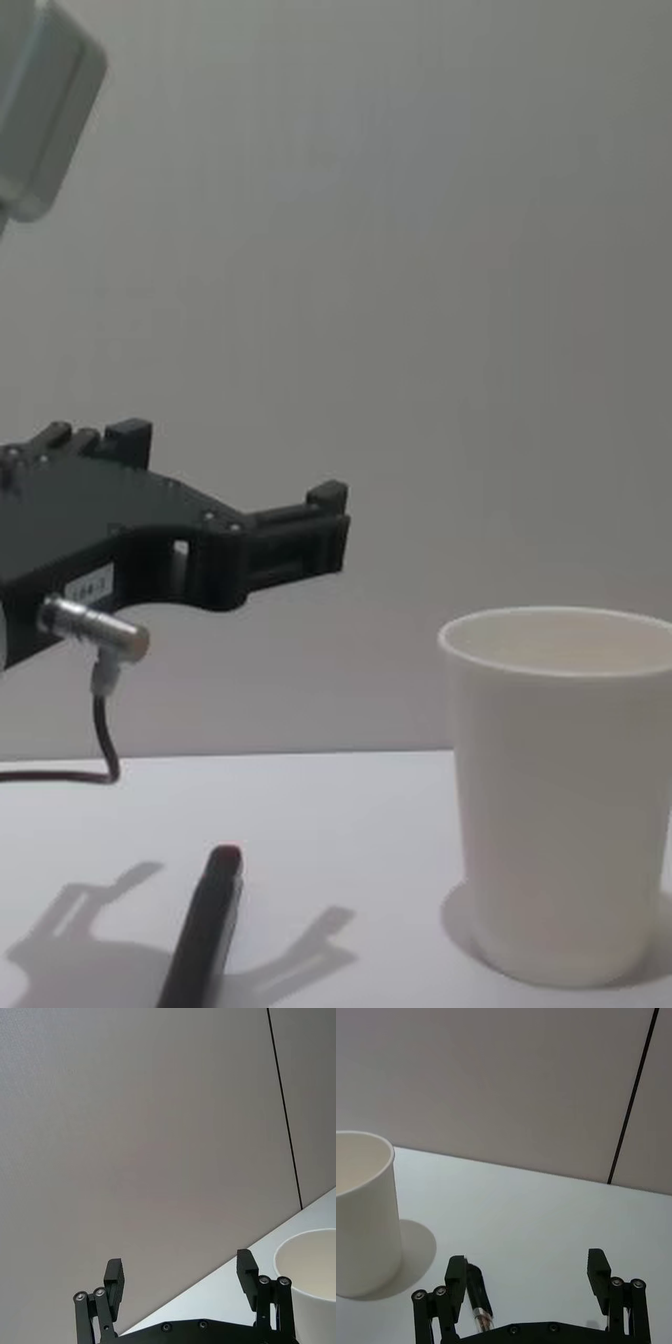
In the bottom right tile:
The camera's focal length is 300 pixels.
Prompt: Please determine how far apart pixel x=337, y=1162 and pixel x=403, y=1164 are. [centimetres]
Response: approximately 16.5 centimetres

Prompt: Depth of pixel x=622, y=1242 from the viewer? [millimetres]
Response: approximately 313 millimetres

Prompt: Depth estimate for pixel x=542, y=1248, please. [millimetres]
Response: approximately 303 millimetres

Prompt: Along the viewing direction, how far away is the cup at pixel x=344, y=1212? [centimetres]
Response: approximately 19.7 centimetres

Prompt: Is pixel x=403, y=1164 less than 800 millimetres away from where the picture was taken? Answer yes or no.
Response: yes

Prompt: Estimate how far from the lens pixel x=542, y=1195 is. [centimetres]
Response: approximately 36.4 centimetres

